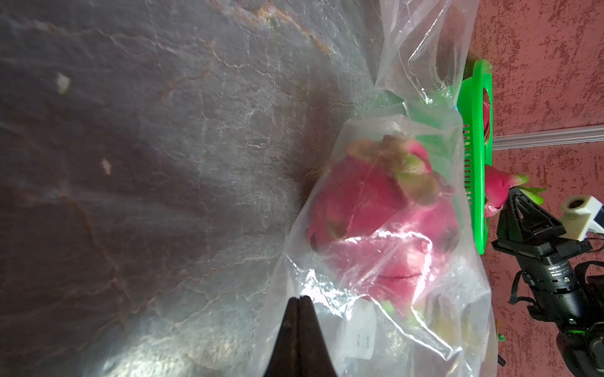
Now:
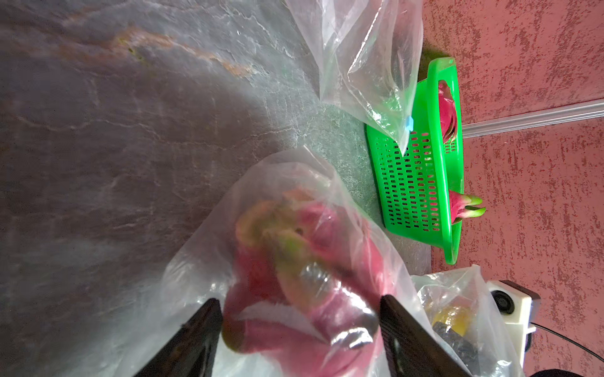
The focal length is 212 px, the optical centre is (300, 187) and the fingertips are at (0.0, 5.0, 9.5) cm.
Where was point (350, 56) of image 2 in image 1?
[412, 45]
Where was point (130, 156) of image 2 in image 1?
[261, 96]
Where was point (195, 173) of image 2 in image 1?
[294, 121]
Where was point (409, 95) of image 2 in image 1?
[456, 88]
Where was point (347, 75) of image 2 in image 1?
[407, 62]
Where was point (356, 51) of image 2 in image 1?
[418, 42]
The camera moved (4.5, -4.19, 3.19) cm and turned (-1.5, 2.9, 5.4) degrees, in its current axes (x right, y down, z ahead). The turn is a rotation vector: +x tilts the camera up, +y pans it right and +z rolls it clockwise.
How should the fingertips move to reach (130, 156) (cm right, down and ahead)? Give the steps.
Same point in image 1: (261, 96)
Lens distortion: small
Corrected for the turn = (261, 96) rotated by (1.5, -2.9, -5.4) degrees = (240, 93)
Parallax in x = 240 − 130 = 110 px
Pixels from centre = 240 − 300 = -60 px
Depth = (focal length × move right − pixels from centre × move ahead) ÷ parallax = (212 × 4.5 − (-60) × 3.19) ÷ 110 = (954 − (-191.4)) ÷ 110 = 1145.4 ÷ 110 = 10.4 cm
Right of the camera = (x − centre x) × depth ÷ focal length = (130 − 300) × 10.4 ÷ 212 = -8.3 cm
Down from the camera = (y − centre y) × depth ÷ focal length = (156 − 187) × 10.4 ÷ 212 = -1.5 cm
From the fingertips = (right, down, depth) − fingertips = (-8.3, -1.5, 10.4) − (0.0, 5.0, 9.5) = (-8.3, -6.5, 0.9) cm
If I closed now, would that point be between the fingertips? no
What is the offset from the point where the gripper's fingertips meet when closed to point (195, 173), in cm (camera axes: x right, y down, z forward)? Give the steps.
Same point in image 1: (294, 121)
Lens distortion: small
Corrected for the turn = (294, 121) rotated by (1.5, -2.9, -5.4) degrees = (277, 116)
Parallax in x = 277 − 195 = 82 px
Pixels from centre = 277 − 300 = -23 px
Depth = (focal length × move right − pixels from centre × move ahead) ÷ parallax = (212 × 4.5 − (-23) × 3.19) ÷ 82 = (954 − (-73.37)) ÷ 82 = 1027.37 ÷ 82 = 12.5 cm
Right of the camera = (x − centre x) × depth ÷ focal length = (195 − 300) × 12.5 ÷ 212 = -6.2 cm
Down from the camera = (y − centre y) × depth ÷ focal length = (173 − 187) × 12.5 ÷ 212 = -0.8 cm
From the fingertips = (right, down, depth) − fingertips = (-6.2, -0.8, 12.5) − (0.0, 5.0, 9.5) = (-6.2, -5.8, 3.0) cm
If I closed now, would that point be between the fingertips? no
